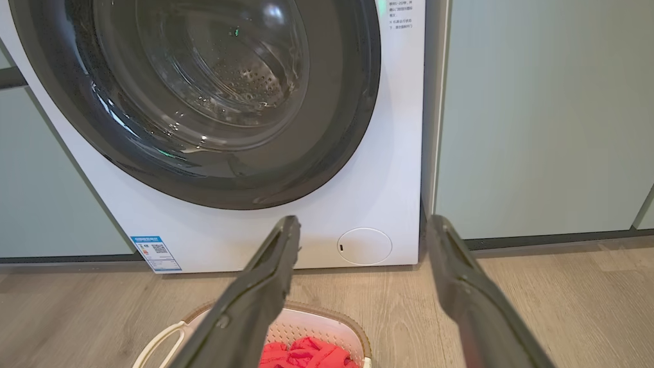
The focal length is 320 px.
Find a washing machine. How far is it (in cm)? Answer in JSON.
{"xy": [220, 57], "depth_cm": 45.6}
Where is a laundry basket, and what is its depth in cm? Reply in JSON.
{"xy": [302, 320], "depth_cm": 47.9}
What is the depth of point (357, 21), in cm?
37.3
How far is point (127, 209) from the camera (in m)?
0.608
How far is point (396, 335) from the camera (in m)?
0.587
